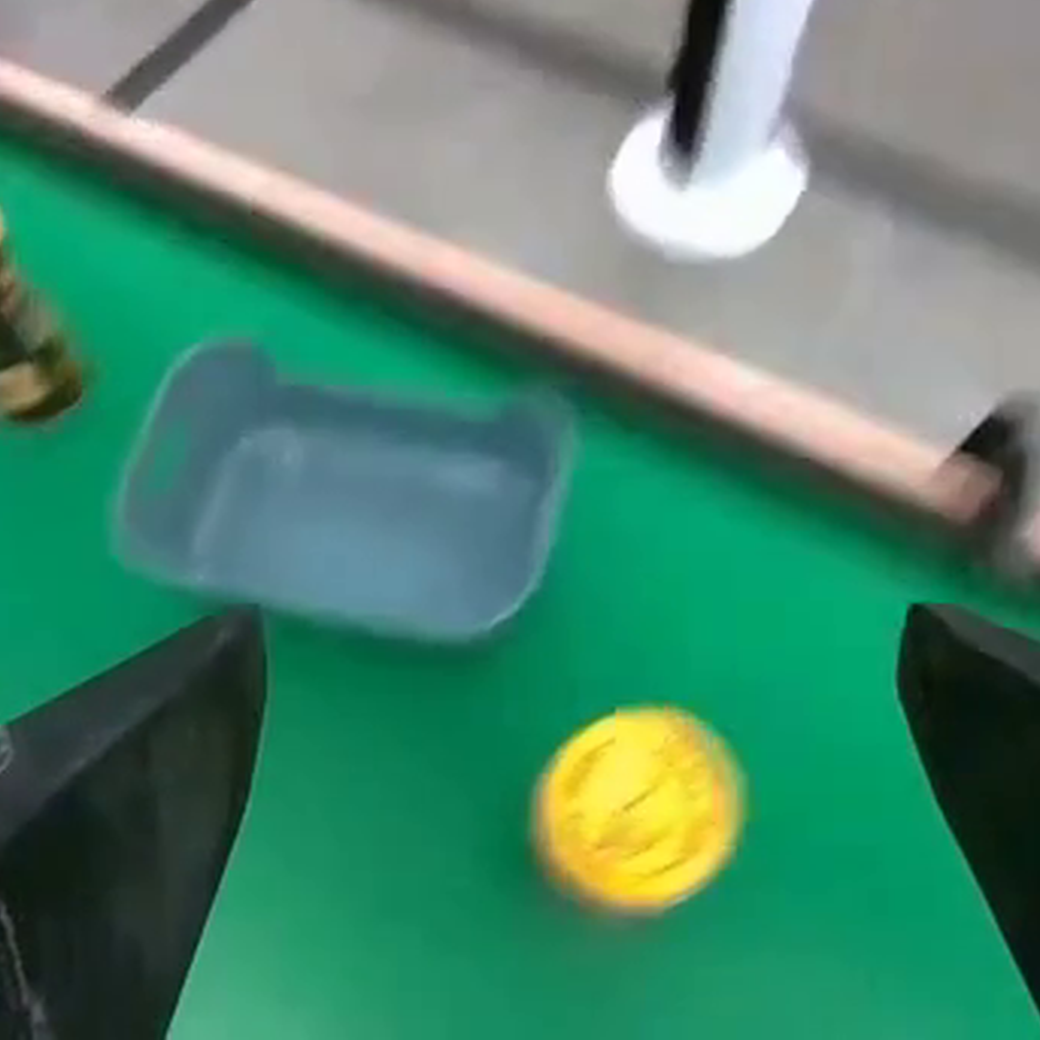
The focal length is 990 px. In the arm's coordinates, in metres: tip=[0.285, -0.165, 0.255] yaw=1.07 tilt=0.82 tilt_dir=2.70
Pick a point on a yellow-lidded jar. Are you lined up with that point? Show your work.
Yellow-lidded jar: pixel (632, 808)
Going straight down, the gripper lands at: (593, 842)
Gap right in the image ≈ 0.010 m
Gap up in the image ≈ 0.009 m
Image right, in the arm's axes = (cos(yaw), sin(yaw)) = (cos(1.07), sin(1.07)) = (0.480, 0.877)
Image up, in the arm's axes = (-sin(yaw), cos(yaw)) = (-0.877, 0.480)
Move = gap right * image right + gap up * image up = 0.010 * (0.480, 0.877) + 0.009 * (-0.877, 0.480) = (-0.003, 0.013) m
Goal = tip + move = (0.285, -0.165) + (-0.003, 0.013) = (0.282, -0.152) m
Length of the move = sqrt((-0.003)^2 + 0.013^2) = 0.013 m
Lined up (within 0.02 m)? 0.013 < 0.02, so yes
